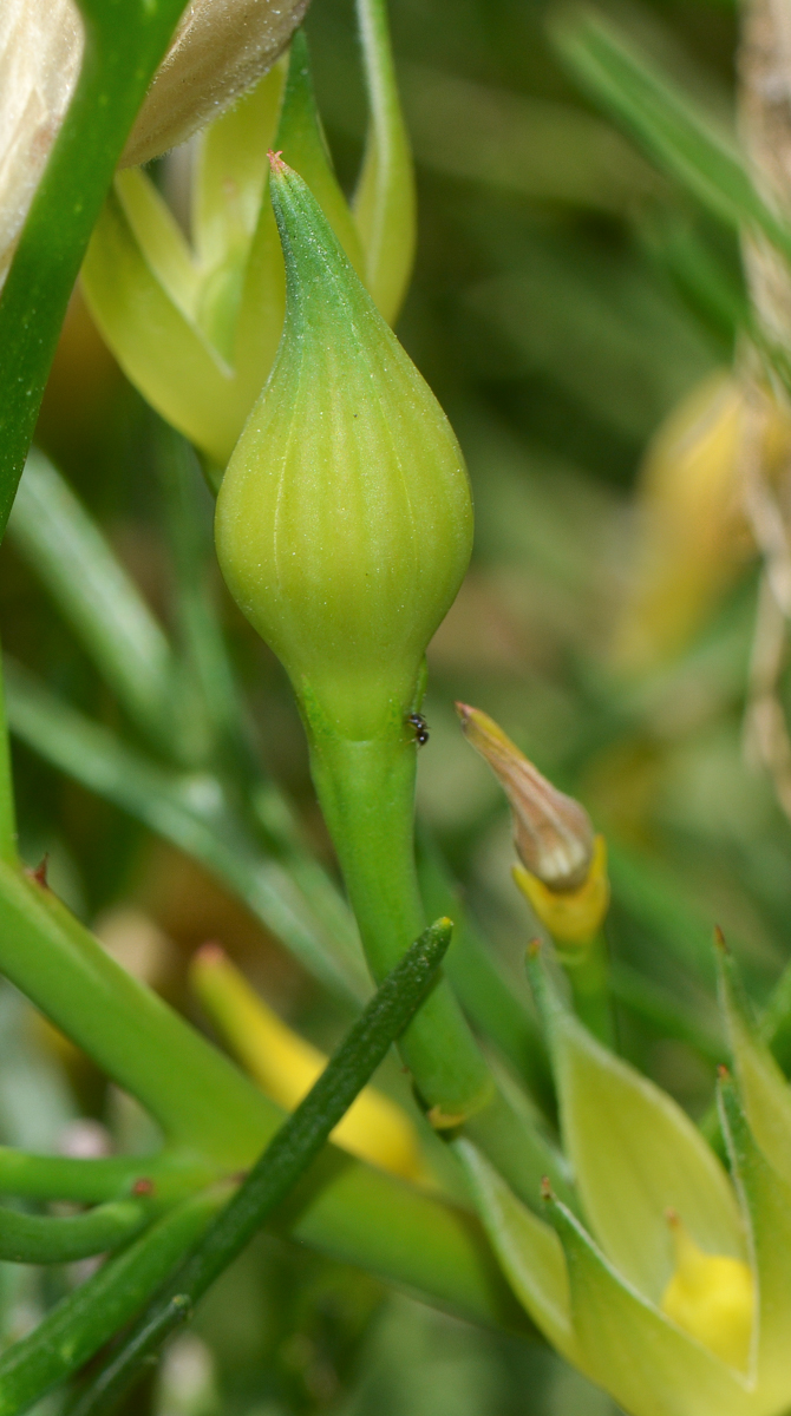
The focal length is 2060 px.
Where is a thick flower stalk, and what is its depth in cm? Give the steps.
Location: (365, 615)
Edge pixels: (273, 155), (514, 1181)
Apparent size = sqrt((514 - 273)^2 + (1181 - 155)^2) = 1054 px
True size ≈ 3.0 cm
Distance = focal length * true size / apparent size = 2060 * 3.0 / 1054 = 5.9 cm
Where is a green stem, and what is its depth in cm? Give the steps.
Location: (386, 935)
Edge pixels: (322, 722), (530, 1203)
Apparent size = sqrt((530 - 322)^2 + (1203 - 722)^2) = 524 px
True size ≈ 1.6 cm
Distance = focal length * true size / apparent size = 2060 * 1.6 / 524 = 6.3 cm
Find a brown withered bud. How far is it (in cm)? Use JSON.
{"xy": [535, 807], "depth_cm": 6.5}
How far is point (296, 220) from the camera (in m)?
0.057
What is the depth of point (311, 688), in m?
0.062
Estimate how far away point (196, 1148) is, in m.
0.068
